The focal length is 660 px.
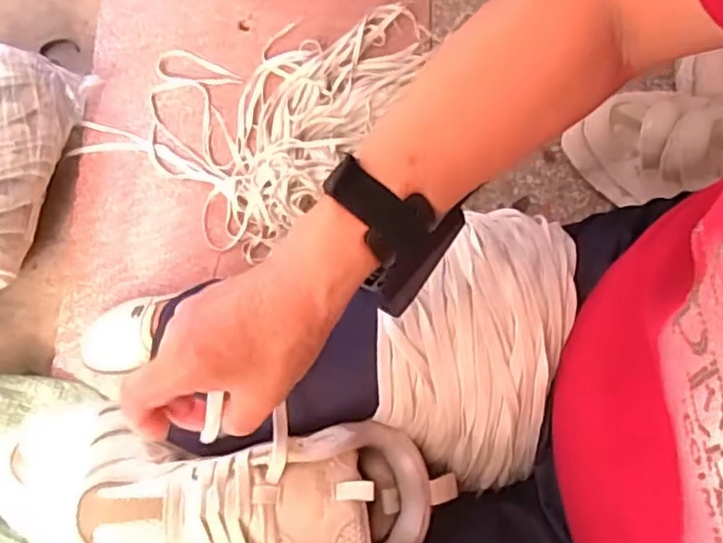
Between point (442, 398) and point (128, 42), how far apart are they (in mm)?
820

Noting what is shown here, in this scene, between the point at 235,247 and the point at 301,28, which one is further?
the point at 301,28

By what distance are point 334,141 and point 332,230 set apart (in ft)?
2.007

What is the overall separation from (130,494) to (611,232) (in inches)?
13.51

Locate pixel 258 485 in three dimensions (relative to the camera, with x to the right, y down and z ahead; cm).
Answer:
(-6.0, 12.6, 39.0)

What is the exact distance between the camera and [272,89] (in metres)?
0.973

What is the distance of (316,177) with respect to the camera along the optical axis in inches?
33.93

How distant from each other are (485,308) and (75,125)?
30.08 inches

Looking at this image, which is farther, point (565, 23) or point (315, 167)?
point (315, 167)

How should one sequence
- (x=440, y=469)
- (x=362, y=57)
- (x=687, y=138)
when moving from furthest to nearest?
(x=362, y=57)
(x=687, y=138)
(x=440, y=469)

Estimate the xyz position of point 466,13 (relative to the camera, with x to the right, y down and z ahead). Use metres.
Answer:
(0.165, -0.404, 1.040)

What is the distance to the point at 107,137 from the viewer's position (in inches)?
37.33

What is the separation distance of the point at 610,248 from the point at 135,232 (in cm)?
67.7

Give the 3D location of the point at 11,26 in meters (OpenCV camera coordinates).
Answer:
(-0.549, -0.384, 1.041)

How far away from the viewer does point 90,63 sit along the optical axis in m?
1.026

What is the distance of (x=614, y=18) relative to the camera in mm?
283

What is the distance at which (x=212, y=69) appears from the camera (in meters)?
0.988

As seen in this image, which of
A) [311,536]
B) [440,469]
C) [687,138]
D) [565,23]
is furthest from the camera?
[687,138]

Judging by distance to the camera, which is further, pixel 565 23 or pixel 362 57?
pixel 362 57

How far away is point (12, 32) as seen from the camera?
104.7 cm

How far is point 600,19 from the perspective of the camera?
28.3 centimetres

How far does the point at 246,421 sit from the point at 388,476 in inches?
5.11

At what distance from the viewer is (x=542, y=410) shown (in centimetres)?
41.4
